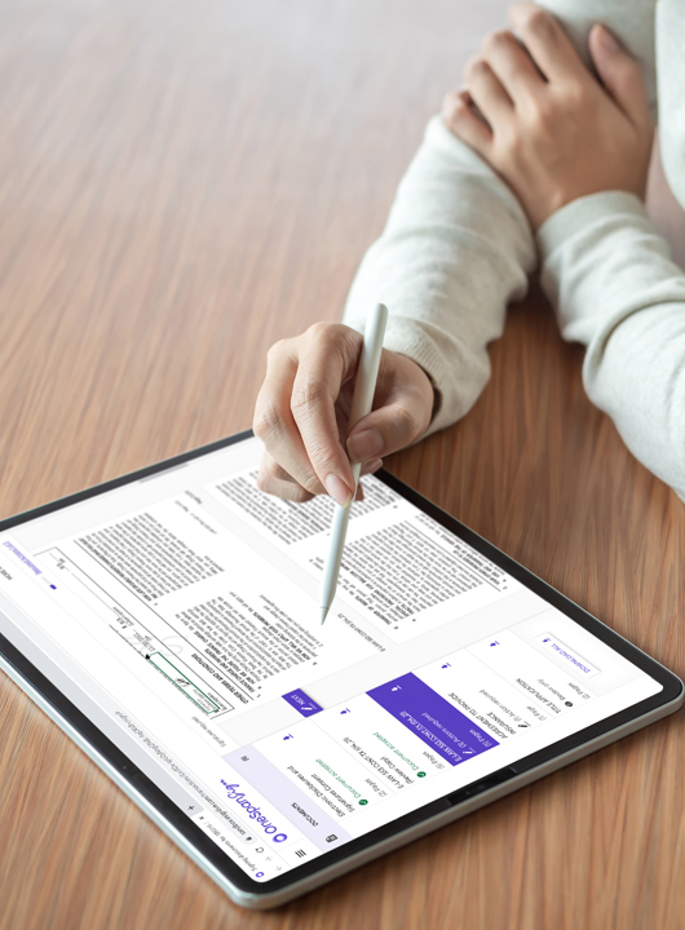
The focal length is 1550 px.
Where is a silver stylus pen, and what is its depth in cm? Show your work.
Pixel: (357, 412)
Edges: (321, 621), (380, 304)
Span in the image = √((380 - 321)² + (621 - 304)²) = 322 px
Real span ≈ 15.0 cm
Depth = focal length · real span / span in the image = 1550 · 15.0 / 322 = 72.2 cm
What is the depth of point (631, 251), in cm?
90.0
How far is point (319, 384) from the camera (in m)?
0.735
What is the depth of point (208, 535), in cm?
76.4
